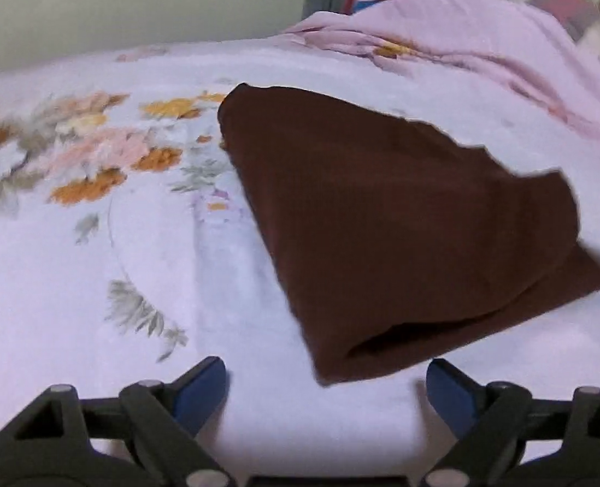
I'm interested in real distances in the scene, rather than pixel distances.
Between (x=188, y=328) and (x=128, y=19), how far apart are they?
159.6 cm

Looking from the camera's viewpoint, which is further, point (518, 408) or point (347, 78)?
point (347, 78)

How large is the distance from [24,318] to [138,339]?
67 millimetres

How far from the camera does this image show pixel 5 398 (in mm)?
132

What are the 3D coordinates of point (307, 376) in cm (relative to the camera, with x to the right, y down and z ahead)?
(0.3, 5.6, 16.6)

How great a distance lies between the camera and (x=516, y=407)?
3.04 inches

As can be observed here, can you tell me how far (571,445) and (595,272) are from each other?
228mm

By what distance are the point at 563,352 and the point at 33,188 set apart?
1.251 ft

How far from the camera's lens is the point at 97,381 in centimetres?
15.0

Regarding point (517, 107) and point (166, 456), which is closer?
point (166, 456)

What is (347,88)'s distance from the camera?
543 millimetres

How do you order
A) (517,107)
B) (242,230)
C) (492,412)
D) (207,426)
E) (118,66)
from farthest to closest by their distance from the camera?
(118,66) > (517,107) > (242,230) > (207,426) > (492,412)

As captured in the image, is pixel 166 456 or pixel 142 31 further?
pixel 142 31

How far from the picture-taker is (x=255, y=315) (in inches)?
7.60

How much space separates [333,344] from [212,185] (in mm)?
171

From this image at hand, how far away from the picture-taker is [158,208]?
26.0cm

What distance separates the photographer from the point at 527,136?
477mm

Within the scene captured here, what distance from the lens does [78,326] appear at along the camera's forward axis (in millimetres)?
173

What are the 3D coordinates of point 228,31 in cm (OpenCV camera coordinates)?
(-30.7, -88.2, 151.3)

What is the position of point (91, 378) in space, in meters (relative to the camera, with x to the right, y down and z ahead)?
(-0.090, 0.056, 0.151)

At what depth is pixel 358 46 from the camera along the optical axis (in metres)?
0.772

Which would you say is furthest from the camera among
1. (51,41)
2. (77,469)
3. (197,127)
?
(51,41)

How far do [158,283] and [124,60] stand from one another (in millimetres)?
707
